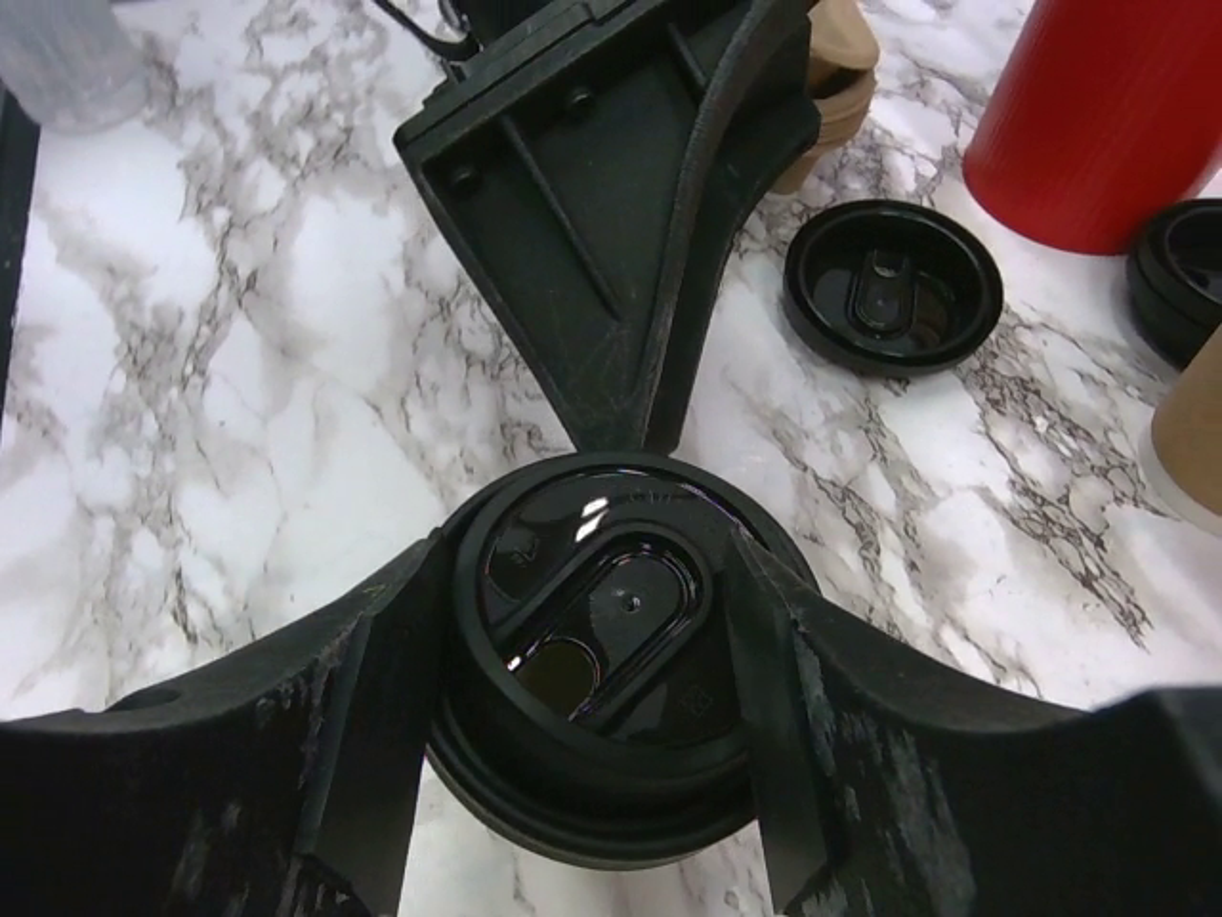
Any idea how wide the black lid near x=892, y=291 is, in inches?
I'd say 3.5 in.
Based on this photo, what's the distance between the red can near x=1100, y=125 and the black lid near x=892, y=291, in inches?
Just about 4.3 in.
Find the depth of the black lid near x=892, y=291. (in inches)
13.0 in, roughly.
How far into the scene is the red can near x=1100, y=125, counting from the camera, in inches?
It's 12.4 in away.
